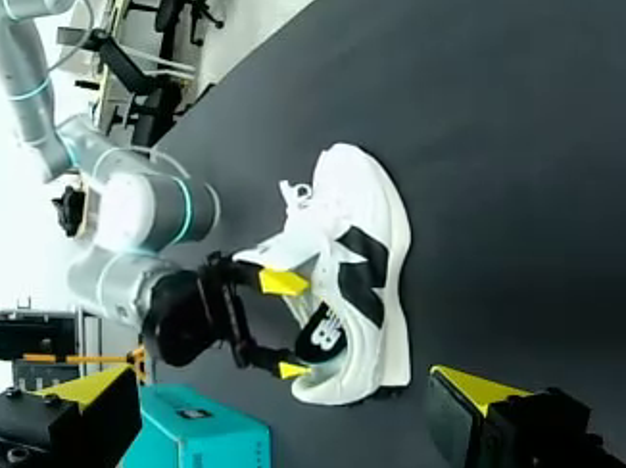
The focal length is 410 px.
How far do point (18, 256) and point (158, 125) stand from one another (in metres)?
1.571

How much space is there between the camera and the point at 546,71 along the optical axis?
0.315 metres

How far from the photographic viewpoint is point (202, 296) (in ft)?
1.305

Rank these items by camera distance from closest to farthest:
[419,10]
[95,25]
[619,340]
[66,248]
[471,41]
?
[619,340] → [471,41] → [419,10] → [66,248] → [95,25]

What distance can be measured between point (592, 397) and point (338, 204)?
0.325 meters

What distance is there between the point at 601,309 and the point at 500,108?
21.0 cm

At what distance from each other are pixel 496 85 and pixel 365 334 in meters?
0.279

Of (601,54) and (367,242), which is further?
(367,242)

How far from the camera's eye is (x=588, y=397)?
10.35 inches

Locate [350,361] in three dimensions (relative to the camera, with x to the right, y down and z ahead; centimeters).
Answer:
(3.8, 12.5, 38.4)

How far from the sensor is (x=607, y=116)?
27.0 centimetres

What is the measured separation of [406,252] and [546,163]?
17.6 centimetres

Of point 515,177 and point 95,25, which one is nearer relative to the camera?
point 515,177

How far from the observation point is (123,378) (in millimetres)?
93

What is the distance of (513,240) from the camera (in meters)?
0.340

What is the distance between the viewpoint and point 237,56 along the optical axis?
252.2 centimetres

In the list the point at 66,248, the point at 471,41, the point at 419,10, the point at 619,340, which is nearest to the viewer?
the point at 619,340

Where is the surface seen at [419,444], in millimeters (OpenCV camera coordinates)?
(118, 228, 388)

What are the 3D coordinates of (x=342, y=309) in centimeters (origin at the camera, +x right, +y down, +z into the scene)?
(2.9, 7.3, 38.6)

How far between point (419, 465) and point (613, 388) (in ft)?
0.736

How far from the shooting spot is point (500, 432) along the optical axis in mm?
66

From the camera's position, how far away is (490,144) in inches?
14.31

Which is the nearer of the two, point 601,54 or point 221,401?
point 601,54
